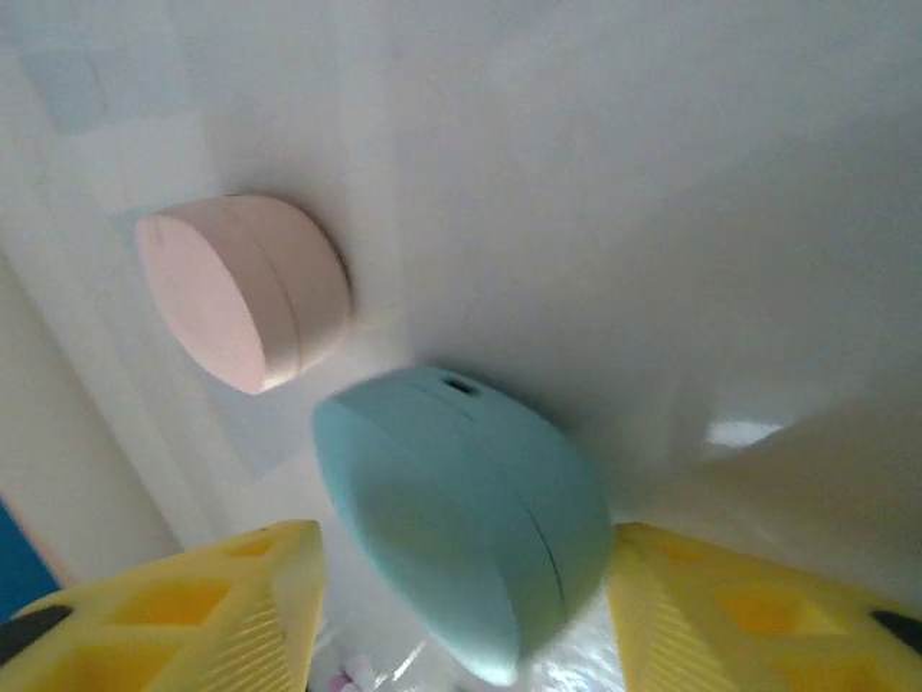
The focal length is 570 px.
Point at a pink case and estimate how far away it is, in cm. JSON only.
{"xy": [245, 273], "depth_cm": 10.4}
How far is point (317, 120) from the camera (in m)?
0.103
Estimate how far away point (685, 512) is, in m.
0.083
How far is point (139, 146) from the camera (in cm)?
17.3
